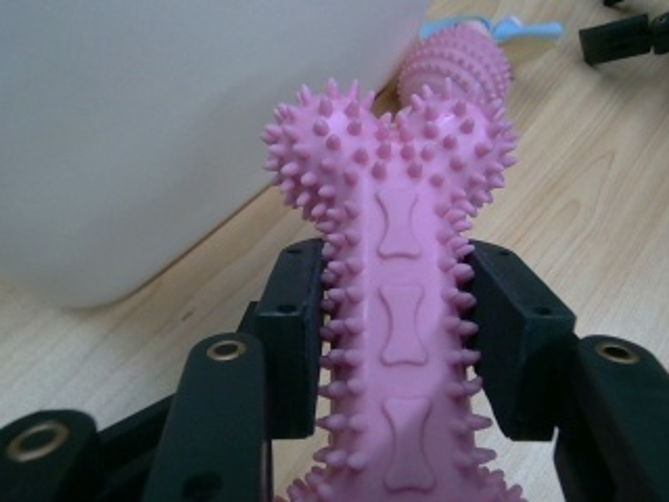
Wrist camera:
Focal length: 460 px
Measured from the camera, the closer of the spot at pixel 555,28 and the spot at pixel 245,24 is the spot at pixel 245,24.
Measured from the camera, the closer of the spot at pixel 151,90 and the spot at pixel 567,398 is the spot at pixel 567,398.
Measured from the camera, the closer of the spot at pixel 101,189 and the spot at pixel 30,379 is the spot at pixel 101,189.
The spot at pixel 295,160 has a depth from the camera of 0.095 meters.
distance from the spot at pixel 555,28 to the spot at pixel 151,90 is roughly 0.230 meters
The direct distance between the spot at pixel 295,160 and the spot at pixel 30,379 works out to 0.170 meters.
